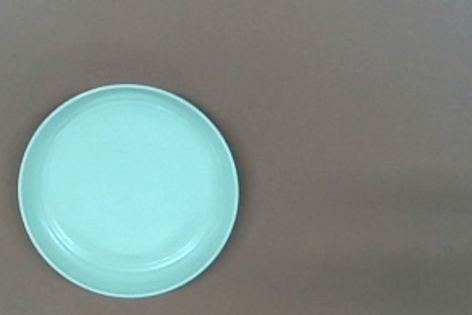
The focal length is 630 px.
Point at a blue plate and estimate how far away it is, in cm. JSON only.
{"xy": [128, 175], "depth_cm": 58.0}
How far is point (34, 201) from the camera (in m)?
0.58
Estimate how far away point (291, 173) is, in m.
0.58
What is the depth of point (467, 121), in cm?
57.1
